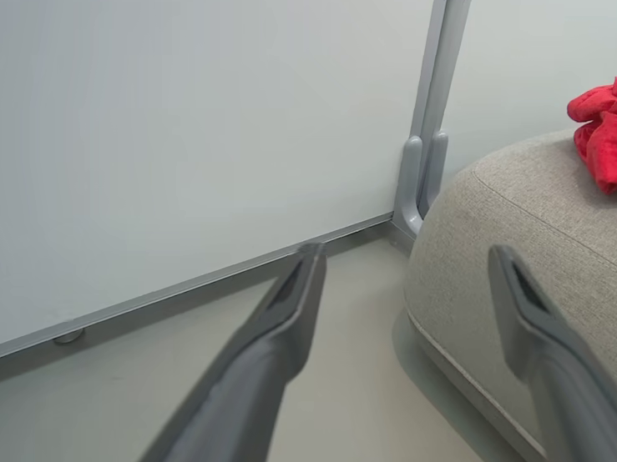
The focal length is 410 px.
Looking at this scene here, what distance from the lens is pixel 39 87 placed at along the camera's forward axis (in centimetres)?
42.1

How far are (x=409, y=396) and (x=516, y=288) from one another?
53.2 centimetres

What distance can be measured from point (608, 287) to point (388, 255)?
1.683 ft

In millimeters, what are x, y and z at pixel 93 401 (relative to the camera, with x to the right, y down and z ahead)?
(-265, 215, 560)

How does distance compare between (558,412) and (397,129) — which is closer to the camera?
(558,412)

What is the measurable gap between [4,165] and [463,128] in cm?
69.5

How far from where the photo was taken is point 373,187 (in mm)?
732

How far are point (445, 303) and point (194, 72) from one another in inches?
15.10

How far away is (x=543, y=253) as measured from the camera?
34.1 cm

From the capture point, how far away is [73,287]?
1.797 ft

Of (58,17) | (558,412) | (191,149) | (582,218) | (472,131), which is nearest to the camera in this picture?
(558,412)

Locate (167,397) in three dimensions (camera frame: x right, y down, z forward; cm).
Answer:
(-17.8, 21.5, 56.3)

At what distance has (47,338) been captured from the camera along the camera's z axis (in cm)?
56.7

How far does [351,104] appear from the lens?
0.61 metres

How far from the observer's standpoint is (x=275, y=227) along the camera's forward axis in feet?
2.18

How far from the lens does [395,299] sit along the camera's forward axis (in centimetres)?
70.4

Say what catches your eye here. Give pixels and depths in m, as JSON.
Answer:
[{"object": "grey upright post", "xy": [436, 73], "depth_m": 0.666}]

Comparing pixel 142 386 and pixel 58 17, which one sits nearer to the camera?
pixel 58 17
